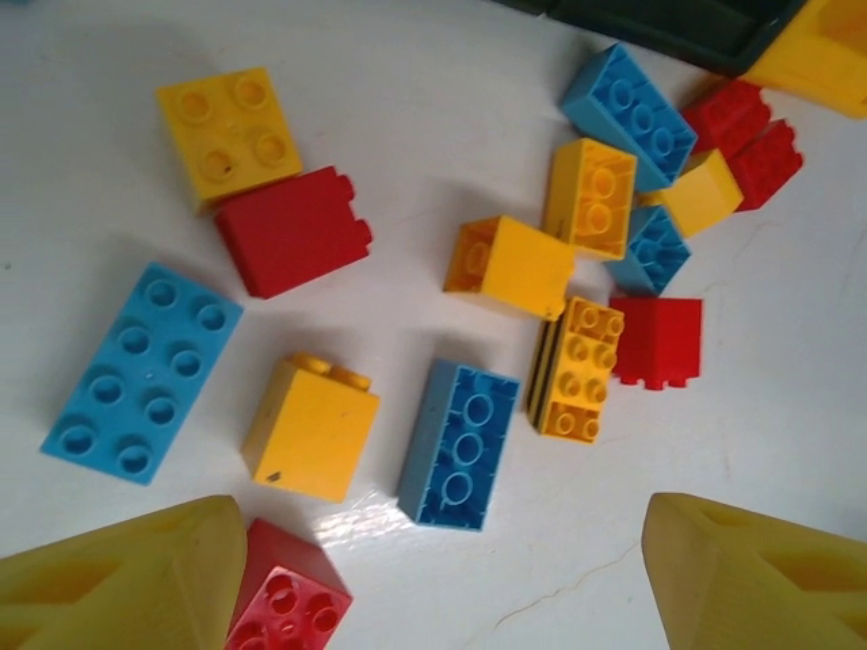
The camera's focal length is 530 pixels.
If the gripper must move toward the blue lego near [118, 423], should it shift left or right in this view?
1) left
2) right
1)
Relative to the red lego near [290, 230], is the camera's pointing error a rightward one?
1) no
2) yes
2)
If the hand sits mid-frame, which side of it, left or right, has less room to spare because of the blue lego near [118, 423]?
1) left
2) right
1)
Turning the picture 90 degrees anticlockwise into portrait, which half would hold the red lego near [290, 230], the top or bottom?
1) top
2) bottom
2)
